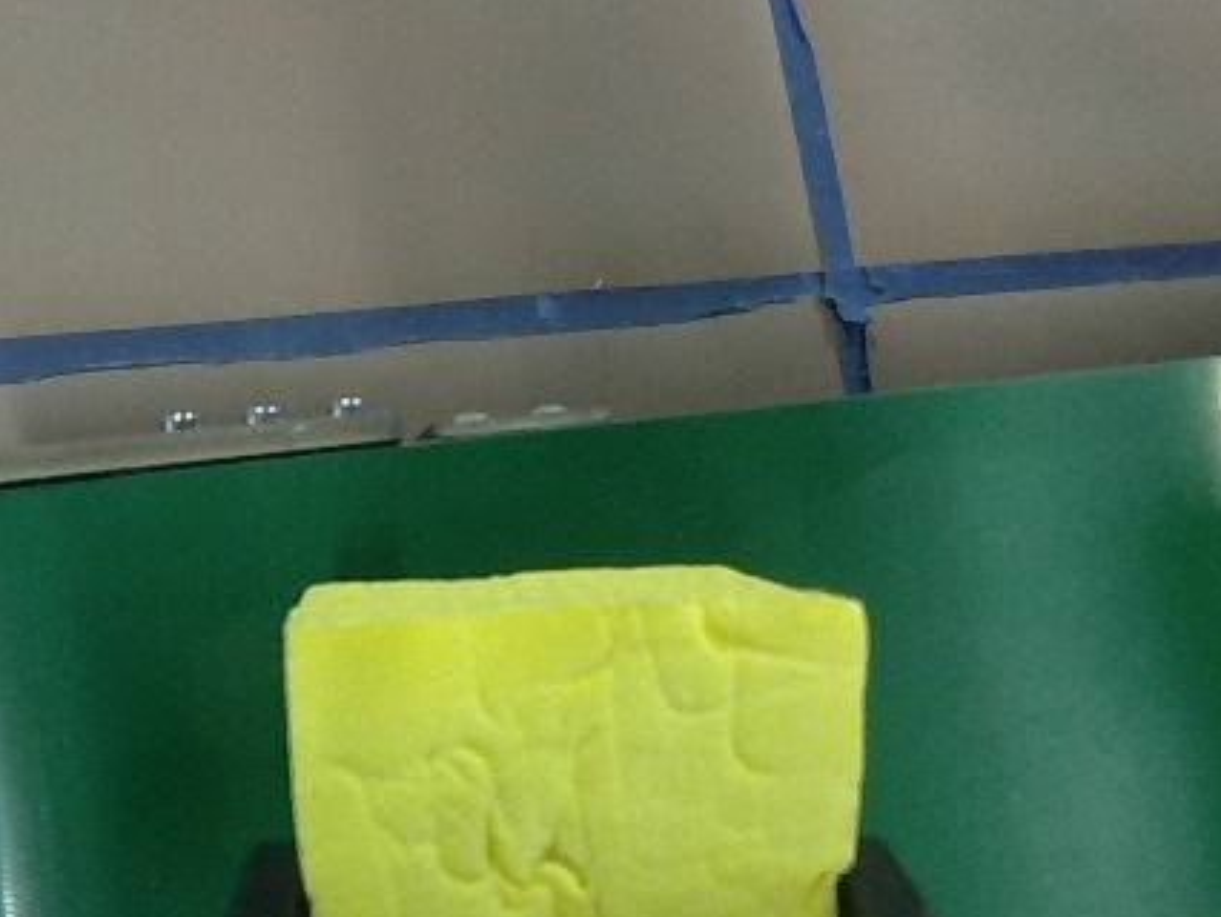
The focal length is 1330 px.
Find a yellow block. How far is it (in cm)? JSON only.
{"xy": [577, 783], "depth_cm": 14.0}
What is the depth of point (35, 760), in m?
0.203
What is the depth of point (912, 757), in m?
0.238
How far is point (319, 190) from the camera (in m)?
0.306
